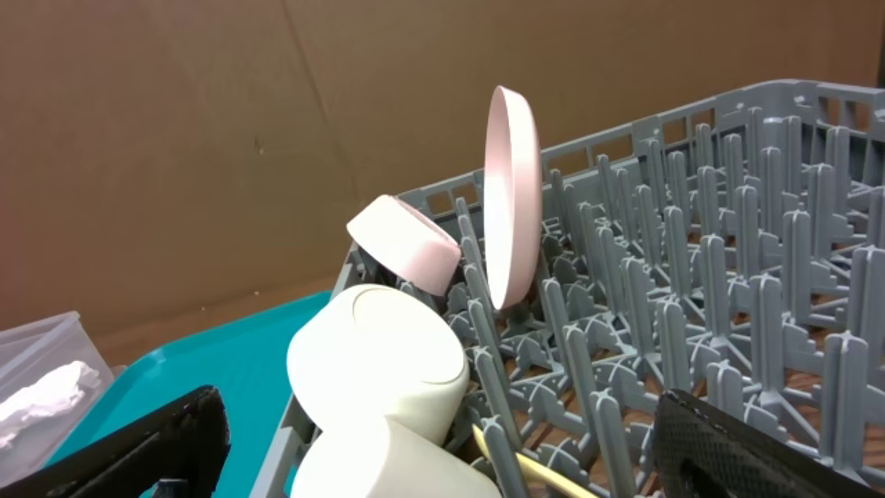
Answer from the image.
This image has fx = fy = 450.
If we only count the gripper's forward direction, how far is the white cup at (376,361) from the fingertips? 5.1 in
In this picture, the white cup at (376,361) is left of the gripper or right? left
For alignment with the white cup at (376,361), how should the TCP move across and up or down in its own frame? 1.4 in to the left, then 3.6 in down
